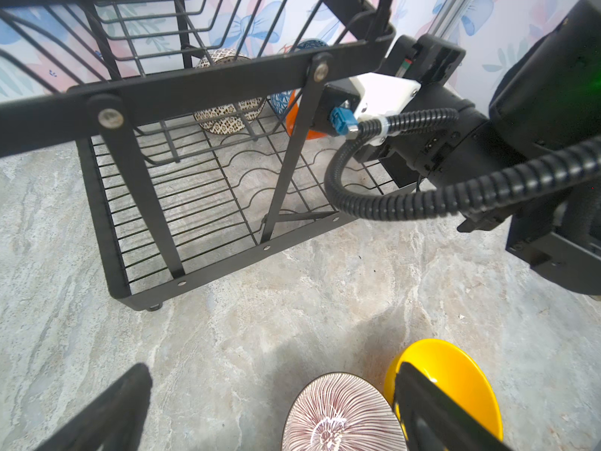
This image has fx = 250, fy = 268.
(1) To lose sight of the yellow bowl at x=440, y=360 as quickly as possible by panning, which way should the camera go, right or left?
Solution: Left.
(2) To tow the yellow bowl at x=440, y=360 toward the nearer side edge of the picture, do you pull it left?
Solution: No.
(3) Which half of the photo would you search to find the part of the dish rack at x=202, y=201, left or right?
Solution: Left.
